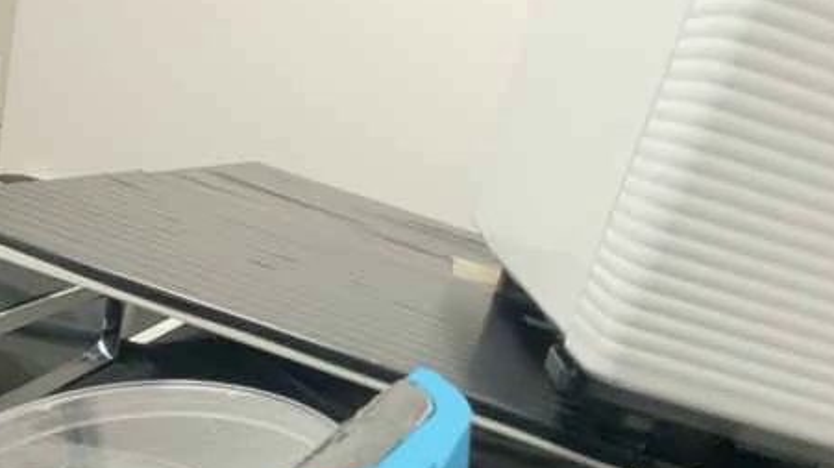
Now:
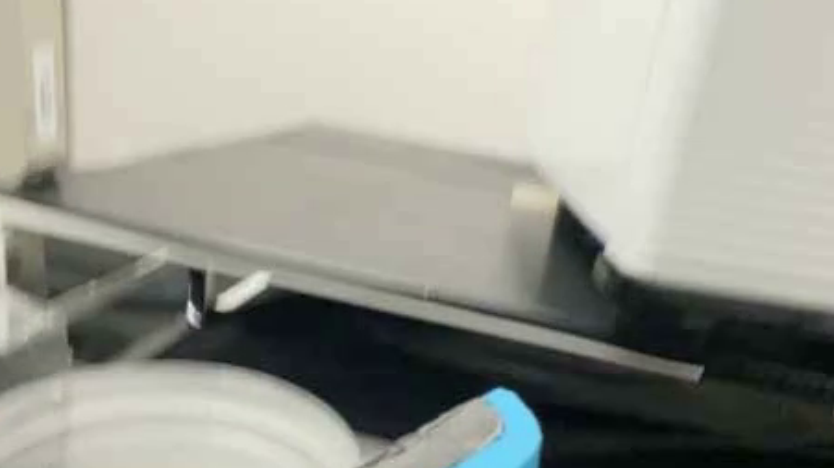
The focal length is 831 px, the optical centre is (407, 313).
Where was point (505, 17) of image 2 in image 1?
[453, 89]
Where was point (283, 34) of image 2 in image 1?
[229, 71]
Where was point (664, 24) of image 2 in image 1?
[646, 132]
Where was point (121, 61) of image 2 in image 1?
[53, 74]
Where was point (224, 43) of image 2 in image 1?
[166, 71]
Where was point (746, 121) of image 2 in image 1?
[717, 237]
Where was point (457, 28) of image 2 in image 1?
[405, 92]
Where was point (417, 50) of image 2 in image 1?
[362, 108]
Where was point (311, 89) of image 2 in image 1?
[251, 130]
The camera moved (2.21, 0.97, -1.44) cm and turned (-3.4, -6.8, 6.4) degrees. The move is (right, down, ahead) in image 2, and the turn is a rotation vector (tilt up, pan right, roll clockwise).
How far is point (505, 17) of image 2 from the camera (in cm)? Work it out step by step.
Same point in image 1: (453, 89)
Lens distortion: small
With the camera's turn undone = (453, 89) rotated by (3.4, 6.8, -6.4) degrees = (526, 23)
Disparity in x = 526 - 505 = 21 px
Pixels from centre = 526 - 407 = 119 px
Depth = (focal length * move right - pixels from centre * move ahead) / disparity = (831 * 2.21 - 119 * (-1.44)) / 21 = (1836.51 - (-171.36)) / 21 = 2007.87 / 21 = 95.6 cm
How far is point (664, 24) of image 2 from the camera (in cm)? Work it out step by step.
Same point in image 1: (646, 132)
Lens distortion: small
With the camera's turn undone = (646, 132) rotated by (3.4, 6.8, -6.4) degrees = (736, 38)
Disparity in x = 736 - 664 = 72 px
Pixels from centre = 736 - 407 = 329 px
Depth = (focal length * move right - pixels from centre * move ahead) / disparity = (831 * 2.21 - 329 * (-1.44)) / 72 = (1836.51 - (-473.76)) / 72 = 2310.27 / 72 = 32.1 cm
